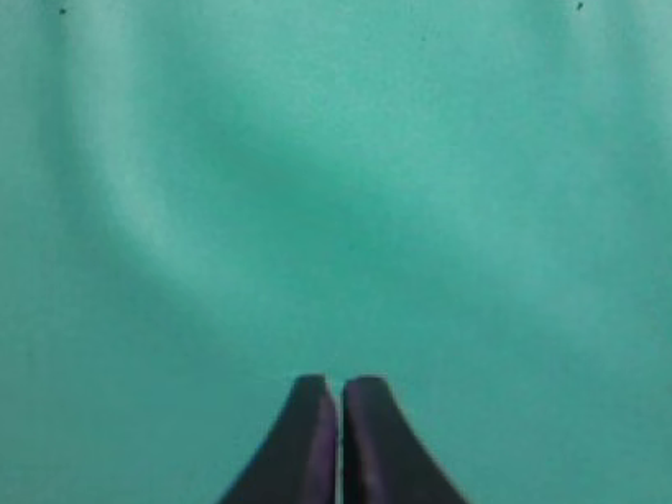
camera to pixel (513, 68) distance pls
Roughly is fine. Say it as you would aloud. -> twenty-one centimetres
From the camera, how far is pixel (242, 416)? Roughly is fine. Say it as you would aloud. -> twenty-two centimetres
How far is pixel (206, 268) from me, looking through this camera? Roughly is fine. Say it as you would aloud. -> twenty-two centimetres
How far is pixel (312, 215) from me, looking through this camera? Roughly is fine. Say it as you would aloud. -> twenty-one centimetres
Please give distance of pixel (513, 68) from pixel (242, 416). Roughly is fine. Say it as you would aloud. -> twelve centimetres
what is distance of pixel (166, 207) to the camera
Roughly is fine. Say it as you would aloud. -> twenty-two centimetres
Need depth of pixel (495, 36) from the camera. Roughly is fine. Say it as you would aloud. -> twenty-one centimetres
